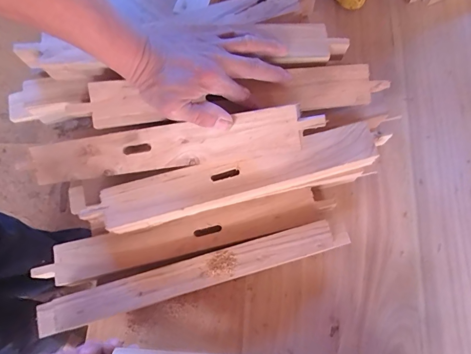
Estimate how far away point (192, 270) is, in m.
0.415
